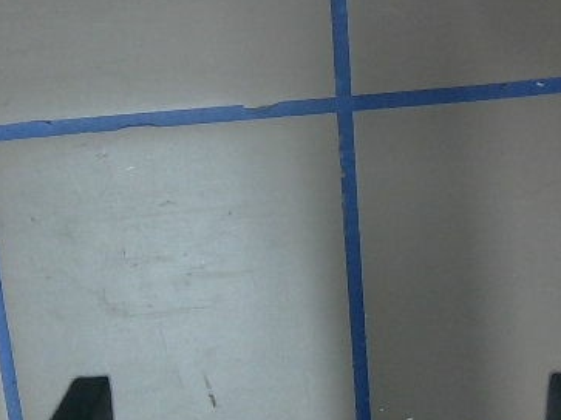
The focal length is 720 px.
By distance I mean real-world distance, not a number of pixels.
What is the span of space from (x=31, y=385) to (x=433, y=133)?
12.45 inches

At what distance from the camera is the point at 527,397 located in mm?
489

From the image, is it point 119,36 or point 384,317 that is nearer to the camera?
point 119,36

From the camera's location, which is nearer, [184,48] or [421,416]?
[184,48]

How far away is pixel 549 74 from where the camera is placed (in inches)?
17.81

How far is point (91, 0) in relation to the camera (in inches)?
17.58

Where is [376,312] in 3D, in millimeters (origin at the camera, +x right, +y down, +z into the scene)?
(64, 68, 480)

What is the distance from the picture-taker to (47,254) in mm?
475

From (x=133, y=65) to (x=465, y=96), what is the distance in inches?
8.24

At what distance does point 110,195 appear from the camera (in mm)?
468

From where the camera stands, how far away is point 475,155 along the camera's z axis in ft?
1.513

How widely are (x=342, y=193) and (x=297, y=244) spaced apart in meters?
0.044

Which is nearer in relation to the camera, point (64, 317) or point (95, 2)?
point (95, 2)

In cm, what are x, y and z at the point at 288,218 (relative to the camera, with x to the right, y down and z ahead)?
(0.5, 0.6, 46.9)

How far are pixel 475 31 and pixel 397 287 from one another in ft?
0.558

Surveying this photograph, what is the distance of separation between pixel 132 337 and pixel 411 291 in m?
0.189

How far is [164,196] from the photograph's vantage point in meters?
0.468

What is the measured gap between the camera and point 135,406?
49.3 centimetres

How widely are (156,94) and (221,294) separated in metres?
0.136

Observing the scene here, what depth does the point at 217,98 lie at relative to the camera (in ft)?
1.496

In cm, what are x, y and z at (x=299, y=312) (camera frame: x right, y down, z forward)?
(1.2, 6.8, 48.1)
